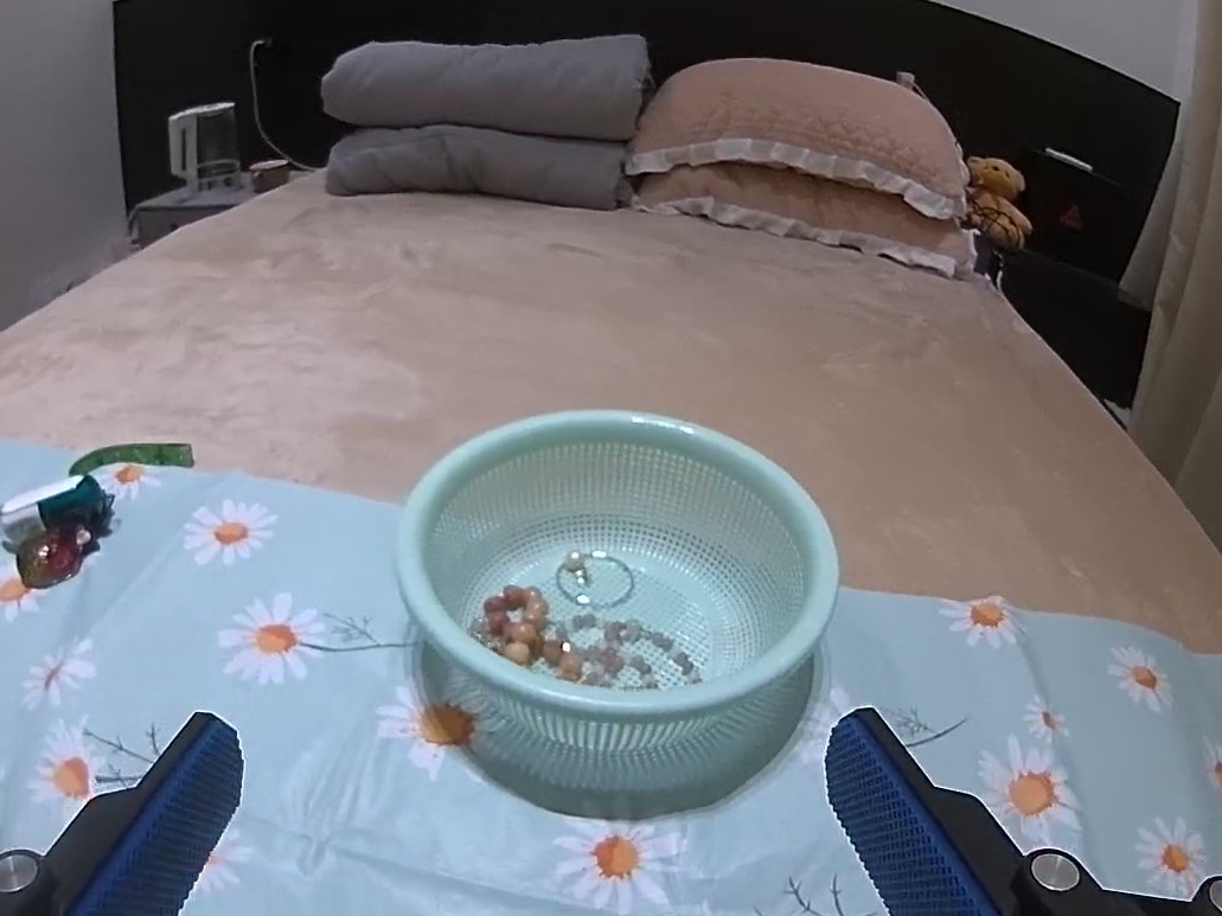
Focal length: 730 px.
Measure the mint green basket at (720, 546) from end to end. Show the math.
True size ≈ 18.6 cm
Edge pixels: (397, 559), (817, 643)
Size in pixels = √((817 − 397)² + (643 − 559)²) = 428 px
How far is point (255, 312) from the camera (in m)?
0.765
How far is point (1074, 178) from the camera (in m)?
1.238
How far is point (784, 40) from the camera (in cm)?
132.7
